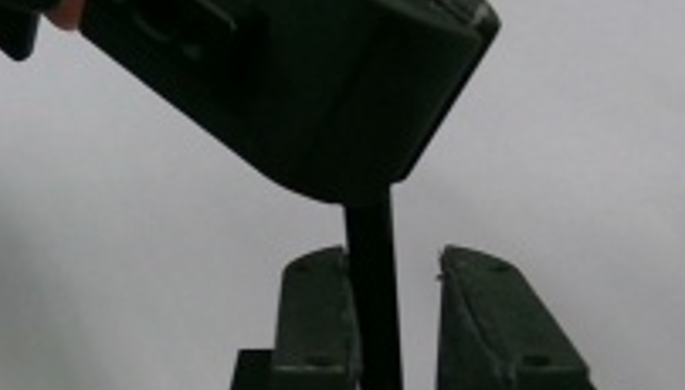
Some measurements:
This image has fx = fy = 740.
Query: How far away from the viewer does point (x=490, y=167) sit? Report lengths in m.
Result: 0.289 m
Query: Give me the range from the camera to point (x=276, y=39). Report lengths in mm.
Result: 76 mm
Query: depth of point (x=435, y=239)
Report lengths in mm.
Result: 259 mm
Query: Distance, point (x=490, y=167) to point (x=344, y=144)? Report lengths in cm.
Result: 21.9 cm
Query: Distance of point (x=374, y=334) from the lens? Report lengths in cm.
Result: 8.4 cm
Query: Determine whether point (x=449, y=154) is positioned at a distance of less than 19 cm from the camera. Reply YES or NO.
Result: NO
